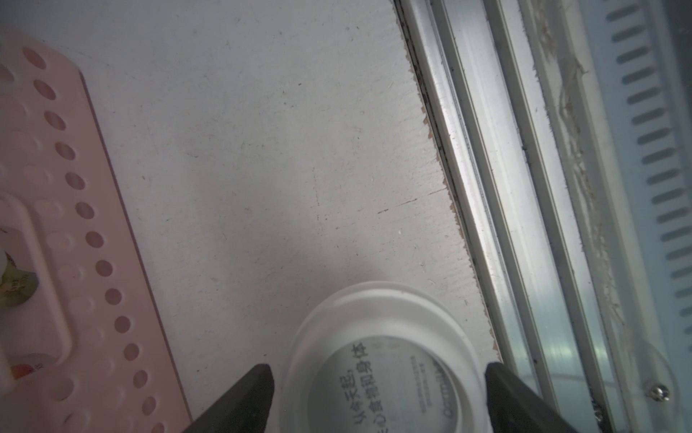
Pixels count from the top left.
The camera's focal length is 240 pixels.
3D distance between the surface at column 647, row 97 and the surface at column 422, row 244:
0.15 m.
the surface at column 580, row 319 z-depth:
0.15 m.
depth to the surface at column 235, row 204:
0.15 m.
range to the surface at column 647, row 97:
0.14 m.
measured depth of the surface at column 187, row 63:
0.14 m.
the surface at column 88, row 378 range from camera:
0.11 m.
the surface at column 266, row 238 z-depth:
0.15 m.
